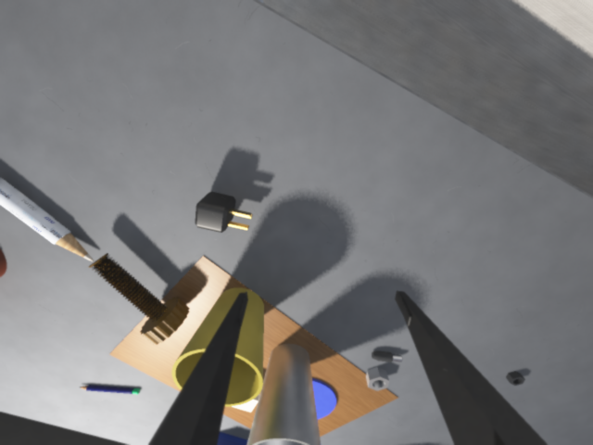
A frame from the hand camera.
The plug at 385,356: how far in front of the fingers, along the direction the hand points?
~0.118 m
How far does the plug at 385,356 sit to either side of the jaws?
right 0.099 m
Along the line the hand is pointing, how far ahead of the fingertips does the cup at 246,350 lie?
~0.051 m
Vertical offset of the cup at 246,350 w.r.t. gripper axis, end-effector frame.
down 0.106 m
Estimate the sideways and vertical offset of the nut at 377,375 from the gripper's line of sight.
right 0.093 m, then down 0.237 m
how much further forward from the gripper tips to the marker at 39,219
~0.123 m
